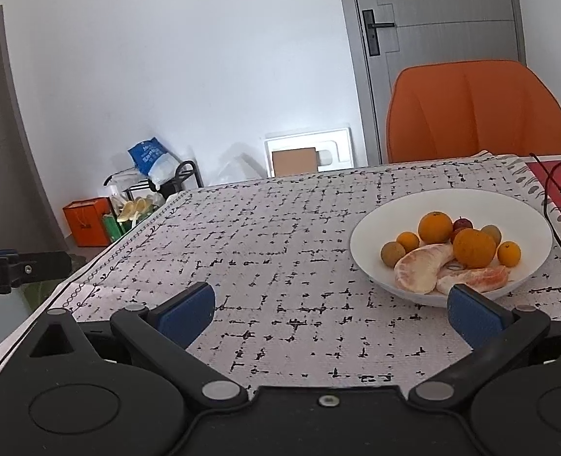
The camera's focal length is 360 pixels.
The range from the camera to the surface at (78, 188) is 242.7cm.
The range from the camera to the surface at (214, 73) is 177.8cm.
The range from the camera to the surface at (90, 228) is 227.5cm.
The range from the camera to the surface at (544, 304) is 23.6cm.
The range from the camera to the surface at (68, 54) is 195.4cm.
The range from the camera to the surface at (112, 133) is 213.6cm.
